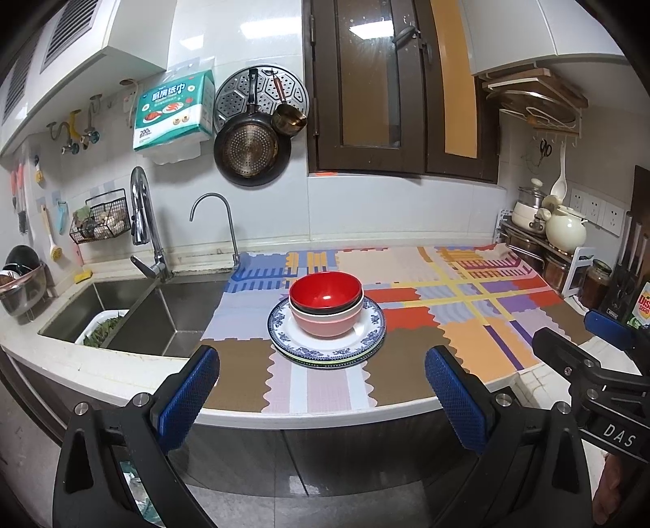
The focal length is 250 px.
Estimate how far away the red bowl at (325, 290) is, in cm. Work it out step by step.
Real size ≈ 12.3 cm
Edges: (289, 295), (361, 289)
Apparent size = sqrt((361 - 289)^2 + (295 - 289)^2) = 72 px
Depth = focal length * real size / apparent size = 250 * 12.3 / 72 = 42.7 cm
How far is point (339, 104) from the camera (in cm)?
63.9
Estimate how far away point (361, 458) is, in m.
0.426
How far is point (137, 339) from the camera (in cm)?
54.4
